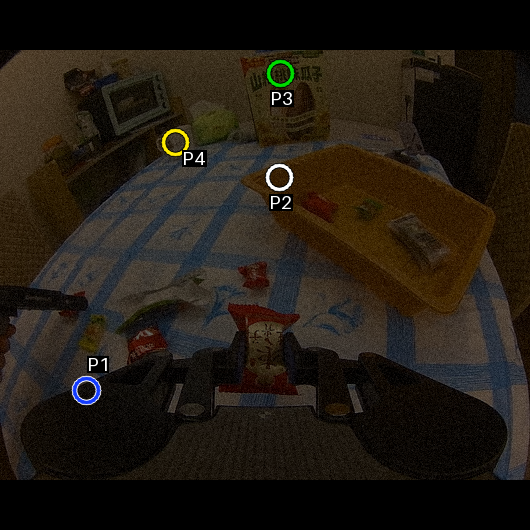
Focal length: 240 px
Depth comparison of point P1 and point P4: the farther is point P4.
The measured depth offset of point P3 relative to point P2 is 4.1 inches.
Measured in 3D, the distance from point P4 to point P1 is 26.7 inches.
